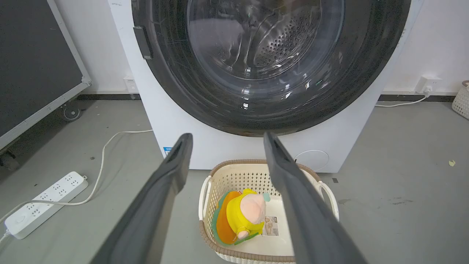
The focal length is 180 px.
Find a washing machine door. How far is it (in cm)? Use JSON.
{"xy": [263, 66], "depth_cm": 43.3}
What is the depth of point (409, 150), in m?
0.71
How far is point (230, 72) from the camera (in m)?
0.45
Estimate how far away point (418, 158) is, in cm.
67.6
